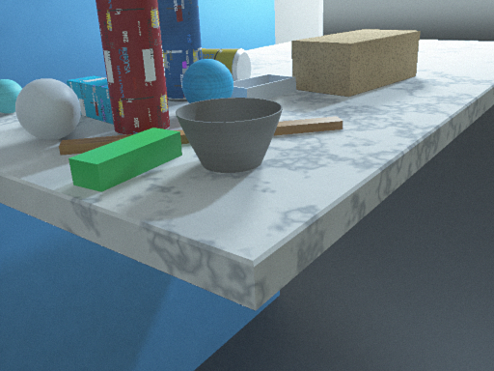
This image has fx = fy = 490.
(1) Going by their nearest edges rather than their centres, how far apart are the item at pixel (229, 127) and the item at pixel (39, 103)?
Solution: 0.126 m
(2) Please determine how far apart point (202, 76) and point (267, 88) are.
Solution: 0.107 m
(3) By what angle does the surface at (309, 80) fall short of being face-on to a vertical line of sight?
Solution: 90 deg
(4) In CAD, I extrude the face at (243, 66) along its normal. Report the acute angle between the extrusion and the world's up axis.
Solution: 90 deg
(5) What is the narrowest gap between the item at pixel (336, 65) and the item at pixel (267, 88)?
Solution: 0.009 m
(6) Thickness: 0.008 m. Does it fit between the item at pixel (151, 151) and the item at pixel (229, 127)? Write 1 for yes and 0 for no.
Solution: 1
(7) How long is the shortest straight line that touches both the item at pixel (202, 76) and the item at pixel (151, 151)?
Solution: 0.118 m
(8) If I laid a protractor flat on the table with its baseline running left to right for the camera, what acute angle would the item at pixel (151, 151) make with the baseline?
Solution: 58 deg
